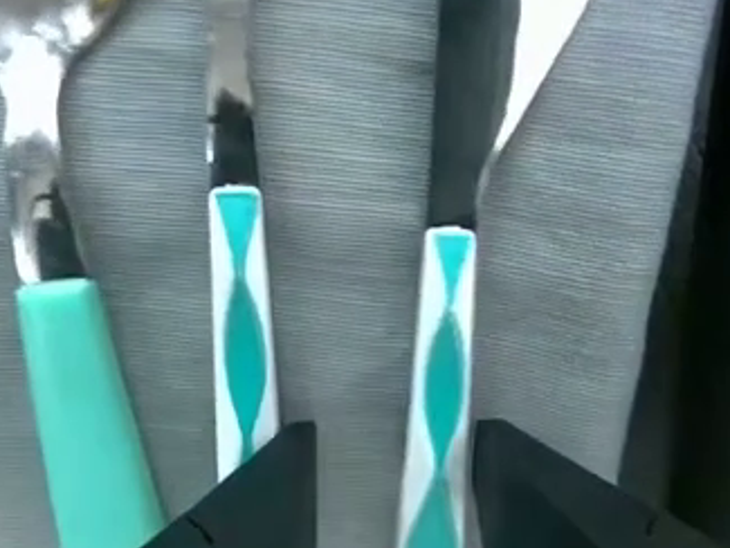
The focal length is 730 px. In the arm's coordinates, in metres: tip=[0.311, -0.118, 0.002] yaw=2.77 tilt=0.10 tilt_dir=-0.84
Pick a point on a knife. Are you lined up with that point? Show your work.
Knife: pixel (441, 385)
Going straight down, the gripper lands at: (411, 463)
Offset right in the picture ≈ 0.004 m
Offset up in the picture ≈ 0.014 m
Picture right, in the arm's axes = (cos(yaw), sin(yaw)) = (cos(2.77), sin(2.77)) = (-0.932, 0.363)
Picture up, in the arm's axes = (-sin(yaw), cos(yaw)) = (-0.363, -0.932)
Move = offset right × picture right + offset up × picture up = 0.004 × (-0.932, 0.363) + 0.014 × (-0.363, -0.932) = (-0.009, -0.012) m
Target = tip + move = (0.311, -0.118) + (-0.009, -0.012) = (0.302, -0.130) m
Distance to move = √((-0.009)² + (-0.012)²) = 0.015 m
Lined up (within 0.02 m)? 0.015 < 0.02, so yes
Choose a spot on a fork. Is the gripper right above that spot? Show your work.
Fork: pixel (234, 293)
Going straight down, the gripper lands at: (411, 463)
Offset right in the picture ≈ -0.025 m
Offset up in the picture ≈ 0.027 m
Picture right, in the arm's axes = (cos(yaw), sin(yaw)) = (cos(2.77), sin(2.77)) = (-0.932, 0.363)
Picture up, in the arm's axes = (-sin(yaw), cos(yaw)) = (-0.363, -0.932)
Move = offset right × picture right + offset up × picture up = -0.025 × (-0.932, 0.363) + 0.027 × (-0.363, -0.932) = (0.013, -0.034) m
Target = tip + move = (0.311, -0.118) + (0.013, -0.034) = (0.324, -0.152) m
Distance to move = √(0.013² + (-0.034)²) = 0.036 m
Lined up (within 0.02 m)? 0.036 ≥ 0.02, so no
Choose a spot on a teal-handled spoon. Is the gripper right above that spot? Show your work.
Teal-handled spoon: pixel (66, 405)
Going straight down, the gripper lands at: (411, 463)
Offset right in the picture ≈ -0.049 m
Offset up in the picture ≈ 0.011 m
Picture right, in the arm's axes = (cos(yaw), sin(yaw)) = (cos(2.77), sin(2.77)) = (-0.932, 0.363)
Picture up, in the arm's axes = (-sin(yaw), cos(yaw)) = (-0.363, -0.932)
Move = offset right × picture right + offset up × picture up = -0.049 × (-0.932, 0.363) + 0.011 × (-0.363, -0.932) = (0.042, -0.028) m
Target = tip + move = (0.311, -0.118) + (0.042, -0.028) = (0.353, -0.146) m
Distance to move = √(0.042² + (-0.028)²) = 0.050 m
Lined up (within 0.02 m)? 0.050 ≥ 0.02, so no
